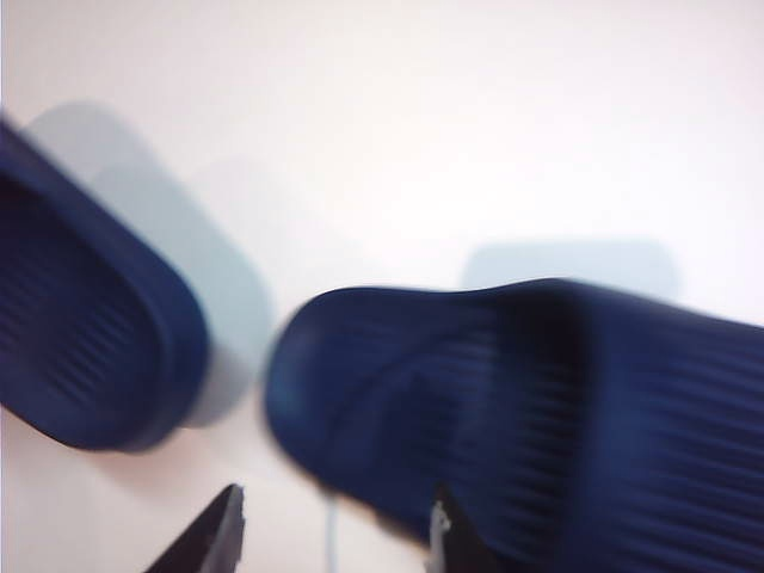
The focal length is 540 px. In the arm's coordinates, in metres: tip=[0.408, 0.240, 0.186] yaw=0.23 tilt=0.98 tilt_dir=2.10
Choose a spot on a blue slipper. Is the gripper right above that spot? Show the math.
Blue slipper: pixel (136, 367)
Spot straight below the gripper: (493, 498)
Gap right in the image ≈ -0.178 m
Gap up in the image ≈ 0.057 m
Image right, in the arm's axes = (cos(yaw), sin(yaw)) = (cos(0.23), sin(0.23)) = (0.974, 0.228)
Image up, in the arm's axes = (-sin(yaw), cos(yaw)) = (-0.228, 0.974)
Move = gap right * image right + gap up * image up = -0.178 * (0.974, 0.228) + 0.057 * (-0.228, 0.974) = (-0.186, 0.015) m
New position = tip + move = (0.408, 0.240) + (-0.186, 0.015) = (0.222, 0.255) m
Distance to move = sqrt((-0.186)^2 + 0.015^2) = 0.187 m
Lined up (within 0.02 m)? 0.187 >= 0.02, so no
